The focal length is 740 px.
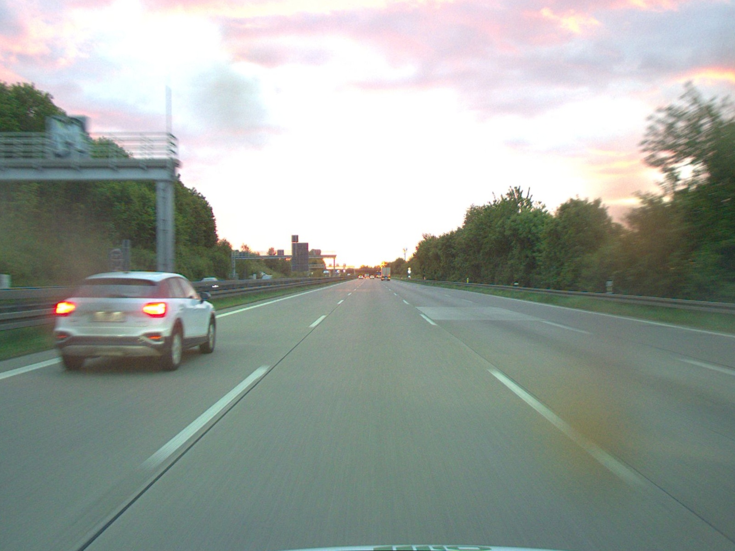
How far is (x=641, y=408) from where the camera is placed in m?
8.51

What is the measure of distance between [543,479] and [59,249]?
3139 inches

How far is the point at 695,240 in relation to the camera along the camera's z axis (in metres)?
34.7

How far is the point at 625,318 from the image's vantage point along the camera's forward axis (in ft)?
84.1

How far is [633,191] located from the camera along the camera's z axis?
4054 centimetres

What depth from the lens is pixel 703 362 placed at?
13.2 m

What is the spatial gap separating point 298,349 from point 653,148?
75.6ft

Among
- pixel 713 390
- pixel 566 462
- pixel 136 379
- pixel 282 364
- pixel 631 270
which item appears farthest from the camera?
pixel 631 270

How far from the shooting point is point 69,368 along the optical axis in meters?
8.68

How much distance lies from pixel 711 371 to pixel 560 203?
159ft

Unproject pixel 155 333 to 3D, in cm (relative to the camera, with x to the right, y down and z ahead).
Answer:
(-300, 79, 1063)

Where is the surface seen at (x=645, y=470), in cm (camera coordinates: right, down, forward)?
(218, 146, 575)

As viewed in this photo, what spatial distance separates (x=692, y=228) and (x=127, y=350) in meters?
27.4

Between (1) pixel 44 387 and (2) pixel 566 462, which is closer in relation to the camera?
(2) pixel 566 462

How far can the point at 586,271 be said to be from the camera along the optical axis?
4537 cm

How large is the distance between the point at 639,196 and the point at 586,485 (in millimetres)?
37256

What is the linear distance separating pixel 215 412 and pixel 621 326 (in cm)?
1655

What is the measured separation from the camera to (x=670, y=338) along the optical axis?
1790cm

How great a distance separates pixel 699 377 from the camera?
11.2 m

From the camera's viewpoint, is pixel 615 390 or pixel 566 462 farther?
pixel 615 390

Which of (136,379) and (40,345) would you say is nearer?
(40,345)

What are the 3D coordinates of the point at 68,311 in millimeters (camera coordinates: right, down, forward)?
(-3460, 399, 8731)

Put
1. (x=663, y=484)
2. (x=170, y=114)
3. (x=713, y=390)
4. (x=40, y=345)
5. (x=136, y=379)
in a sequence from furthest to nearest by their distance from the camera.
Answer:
(x=170, y=114) > (x=136, y=379) > (x=713, y=390) > (x=40, y=345) > (x=663, y=484)
